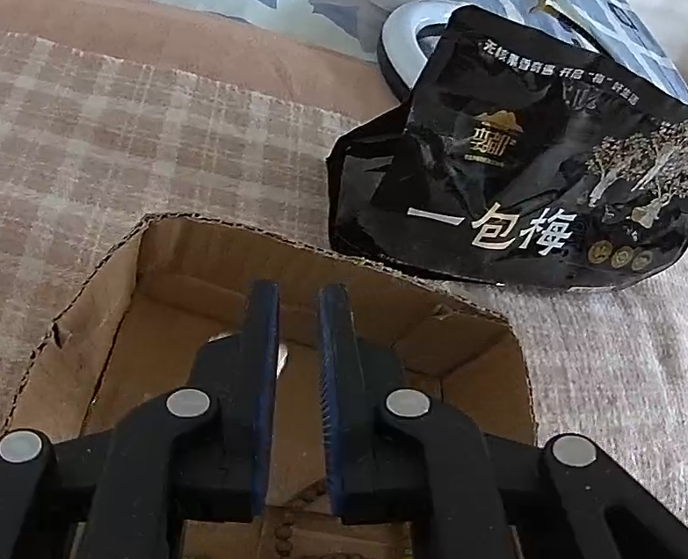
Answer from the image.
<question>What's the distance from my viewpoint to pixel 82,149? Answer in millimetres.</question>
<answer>258 mm</answer>
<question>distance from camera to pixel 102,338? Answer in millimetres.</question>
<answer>198 mm</answer>
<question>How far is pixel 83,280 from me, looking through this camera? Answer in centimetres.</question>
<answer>22.5 cm</answer>
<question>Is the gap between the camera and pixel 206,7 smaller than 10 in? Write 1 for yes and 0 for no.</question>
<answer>0</answer>
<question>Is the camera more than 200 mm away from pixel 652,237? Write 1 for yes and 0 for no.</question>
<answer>1</answer>
